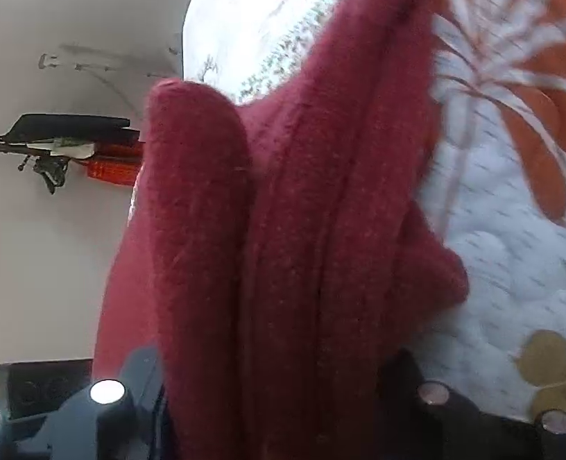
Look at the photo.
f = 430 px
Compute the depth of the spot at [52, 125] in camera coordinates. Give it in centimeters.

213.9

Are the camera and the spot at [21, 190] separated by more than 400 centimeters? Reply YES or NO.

NO

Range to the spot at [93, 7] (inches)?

86.8

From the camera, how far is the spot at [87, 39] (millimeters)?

2526

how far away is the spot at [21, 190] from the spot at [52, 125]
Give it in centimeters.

50.0

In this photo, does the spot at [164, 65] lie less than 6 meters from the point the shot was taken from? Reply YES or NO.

YES

